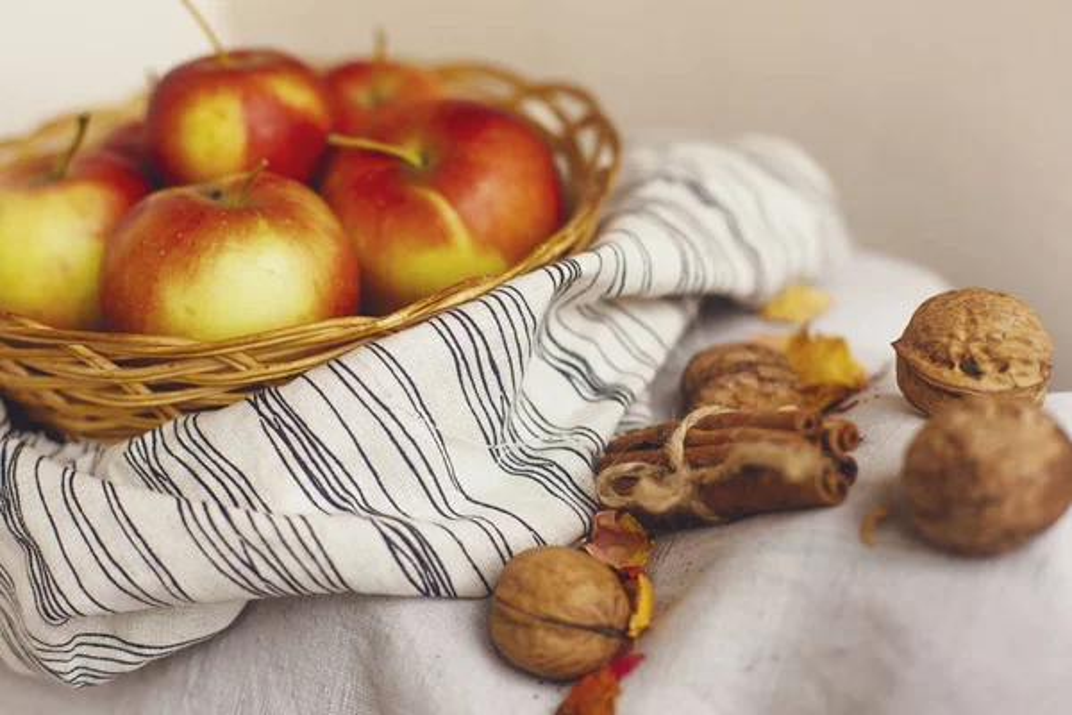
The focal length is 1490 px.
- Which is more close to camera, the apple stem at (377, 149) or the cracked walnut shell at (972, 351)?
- The cracked walnut shell is closest.
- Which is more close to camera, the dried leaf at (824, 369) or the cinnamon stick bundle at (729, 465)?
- The cinnamon stick bundle is closest.
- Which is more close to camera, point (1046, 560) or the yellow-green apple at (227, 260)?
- Point (1046, 560) is closest.
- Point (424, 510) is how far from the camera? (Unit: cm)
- About 36.2 centimetres from the camera.
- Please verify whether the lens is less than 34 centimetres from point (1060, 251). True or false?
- False.
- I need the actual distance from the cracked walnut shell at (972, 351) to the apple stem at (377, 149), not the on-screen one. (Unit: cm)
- I'd say 17.2 centimetres.
